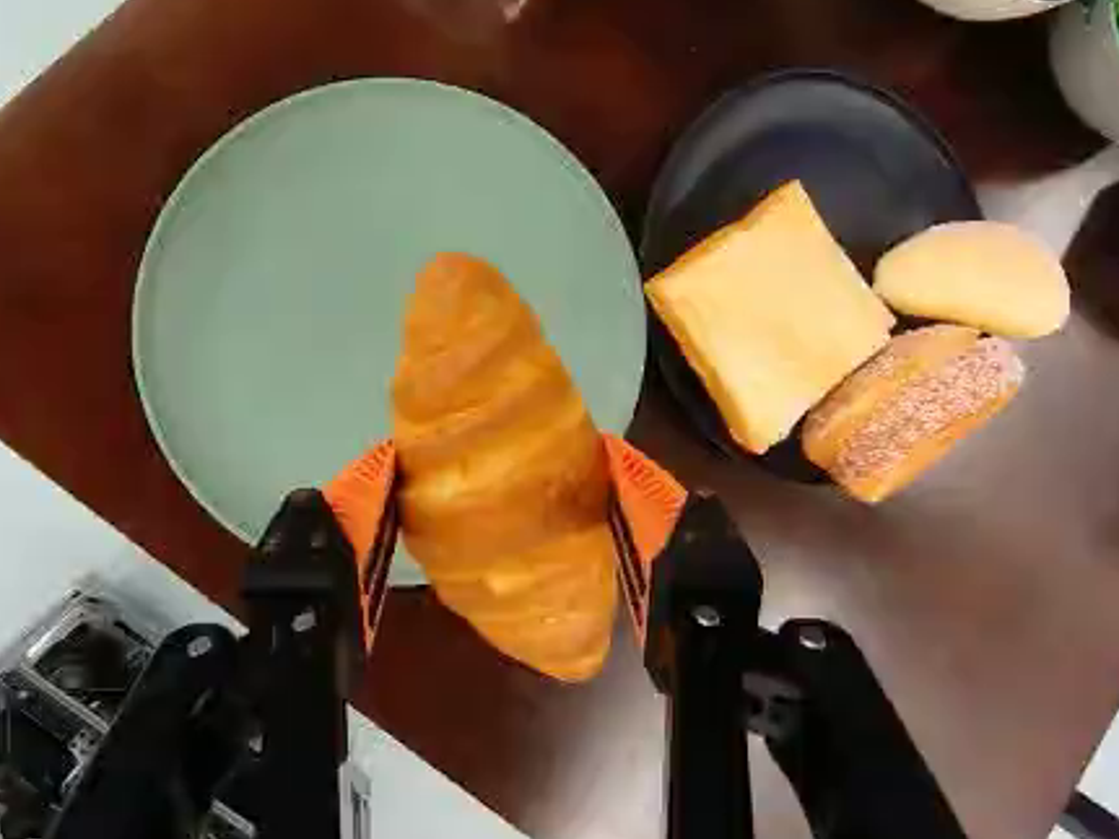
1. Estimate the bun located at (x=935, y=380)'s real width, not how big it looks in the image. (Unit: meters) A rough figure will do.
0.06 meters
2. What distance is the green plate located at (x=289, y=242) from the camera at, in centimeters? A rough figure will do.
31 centimeters
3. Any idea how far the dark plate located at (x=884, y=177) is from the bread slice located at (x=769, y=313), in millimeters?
149 millimeters
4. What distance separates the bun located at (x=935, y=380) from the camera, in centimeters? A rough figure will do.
33 centimeters
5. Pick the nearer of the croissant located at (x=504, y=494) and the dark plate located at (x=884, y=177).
the croissant
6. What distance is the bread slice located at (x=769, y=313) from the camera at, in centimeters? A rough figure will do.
34 centimeters
